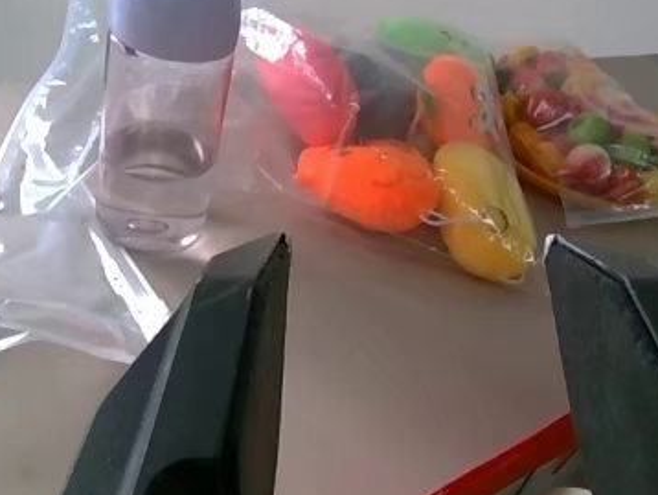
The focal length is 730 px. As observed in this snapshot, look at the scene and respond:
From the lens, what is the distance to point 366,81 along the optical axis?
16.05 inches

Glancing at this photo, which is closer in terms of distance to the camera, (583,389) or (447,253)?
(583,389)

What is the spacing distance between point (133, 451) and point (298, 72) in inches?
12.69

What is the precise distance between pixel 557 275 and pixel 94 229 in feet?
0.882

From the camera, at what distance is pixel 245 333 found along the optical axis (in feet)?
0.236

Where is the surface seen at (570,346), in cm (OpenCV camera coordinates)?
(3.2, 1.3, 9.5)

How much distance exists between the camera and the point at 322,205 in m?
0.389

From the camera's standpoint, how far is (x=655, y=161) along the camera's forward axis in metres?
0.486

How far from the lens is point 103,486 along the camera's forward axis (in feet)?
0.209

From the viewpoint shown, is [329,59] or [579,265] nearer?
[579,265]

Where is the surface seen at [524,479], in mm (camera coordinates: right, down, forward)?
(64, 76, 237)

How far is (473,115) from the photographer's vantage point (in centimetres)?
43.2

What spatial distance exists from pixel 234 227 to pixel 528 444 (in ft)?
0.676

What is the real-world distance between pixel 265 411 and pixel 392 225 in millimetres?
320

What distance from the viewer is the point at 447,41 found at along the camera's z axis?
0.471 m

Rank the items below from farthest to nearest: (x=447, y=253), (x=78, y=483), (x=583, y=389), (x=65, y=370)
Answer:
(x=447, y=253) > (x=65, y=370) > (x=583, y=389) > (x=78, y=483)

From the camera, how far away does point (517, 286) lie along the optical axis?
0.409 m
